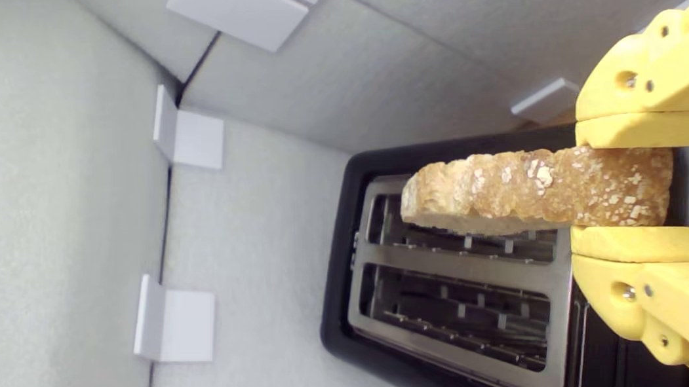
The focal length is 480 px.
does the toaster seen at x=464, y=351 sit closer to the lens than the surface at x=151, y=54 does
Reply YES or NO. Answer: YES
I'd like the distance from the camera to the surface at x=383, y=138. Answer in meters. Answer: 0.747 meters
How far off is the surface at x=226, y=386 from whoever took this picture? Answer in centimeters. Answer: 53.9 centimeters
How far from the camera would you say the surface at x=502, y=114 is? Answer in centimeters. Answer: 69.9 centimeters
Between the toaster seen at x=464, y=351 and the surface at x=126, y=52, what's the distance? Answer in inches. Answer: 18.3 inches
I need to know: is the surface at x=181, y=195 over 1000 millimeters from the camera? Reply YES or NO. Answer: NO
